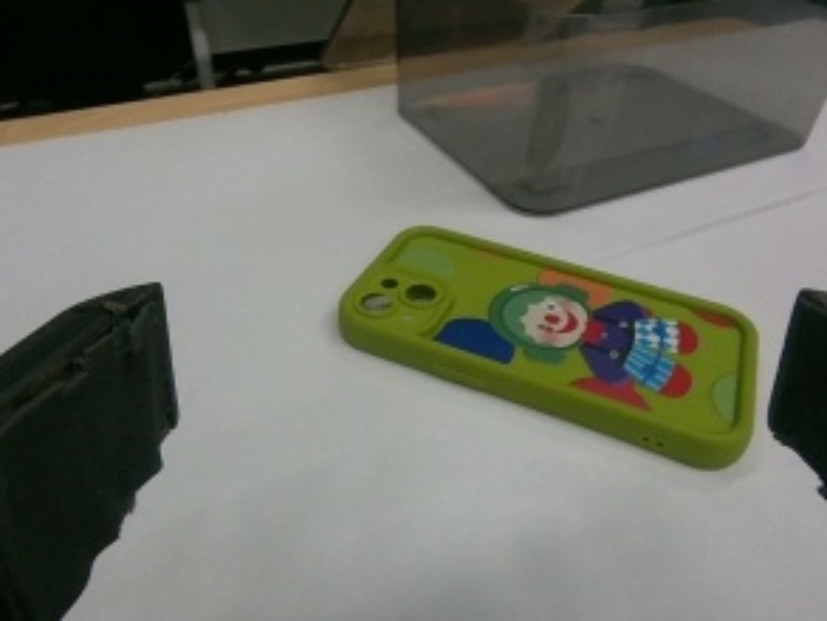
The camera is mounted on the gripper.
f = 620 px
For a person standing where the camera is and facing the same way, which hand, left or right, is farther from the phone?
Left.

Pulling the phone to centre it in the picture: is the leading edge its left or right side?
Left.

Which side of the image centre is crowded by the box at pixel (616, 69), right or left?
Right.

